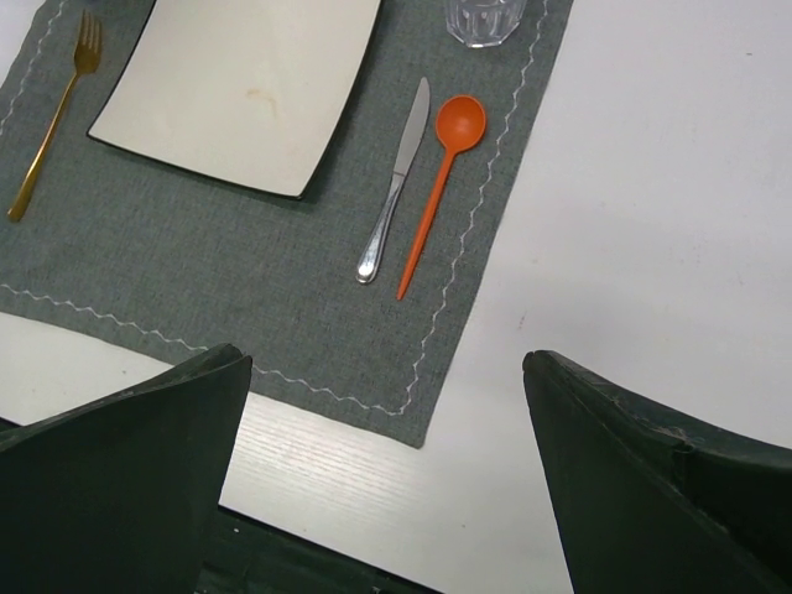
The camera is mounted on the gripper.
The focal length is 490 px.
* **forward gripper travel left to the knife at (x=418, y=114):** 30 cm
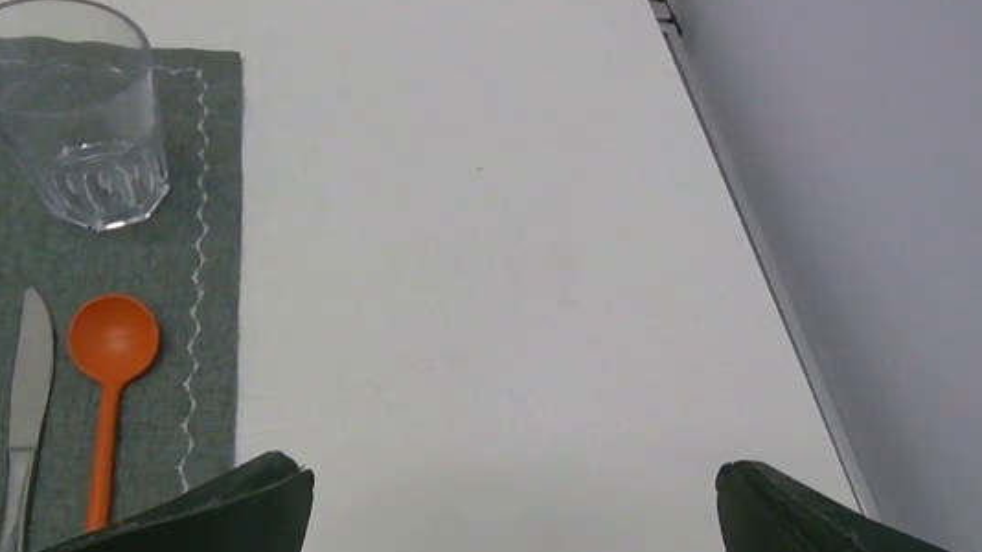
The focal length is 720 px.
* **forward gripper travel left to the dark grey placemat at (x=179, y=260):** 22 cm
